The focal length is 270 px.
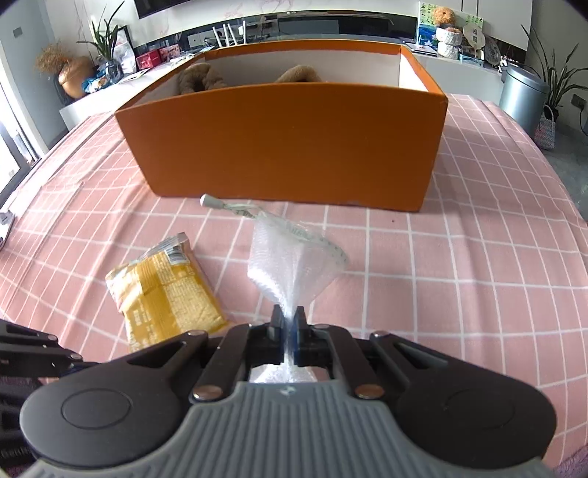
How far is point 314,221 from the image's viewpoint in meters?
0.25

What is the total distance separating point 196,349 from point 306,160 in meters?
0.18

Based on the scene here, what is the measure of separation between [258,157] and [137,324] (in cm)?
16.5

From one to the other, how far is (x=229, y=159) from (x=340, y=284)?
145 mm

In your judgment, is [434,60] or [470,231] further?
[434,60]

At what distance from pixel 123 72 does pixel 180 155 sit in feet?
6.33

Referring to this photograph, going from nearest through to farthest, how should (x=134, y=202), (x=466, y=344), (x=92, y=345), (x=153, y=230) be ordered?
(x=466, y=344) < (x=92, y=345) < (x=153, y=230) < (x=134, y=202)

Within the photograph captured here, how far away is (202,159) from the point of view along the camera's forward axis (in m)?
0.24

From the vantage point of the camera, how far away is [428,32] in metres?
1.02

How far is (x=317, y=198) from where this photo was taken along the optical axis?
0.25 m

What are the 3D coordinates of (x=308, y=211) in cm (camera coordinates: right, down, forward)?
(1.6, -3.3, 25.5)

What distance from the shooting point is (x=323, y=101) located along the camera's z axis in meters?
0.18

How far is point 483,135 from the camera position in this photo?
0.33m

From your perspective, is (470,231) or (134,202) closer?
(470,231)

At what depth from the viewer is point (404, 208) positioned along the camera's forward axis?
0.789ft

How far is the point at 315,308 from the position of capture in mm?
196

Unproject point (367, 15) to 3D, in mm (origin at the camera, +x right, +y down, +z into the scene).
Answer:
(419, -1276, 1072)

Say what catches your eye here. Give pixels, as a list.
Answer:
- grey bin (522, 96)
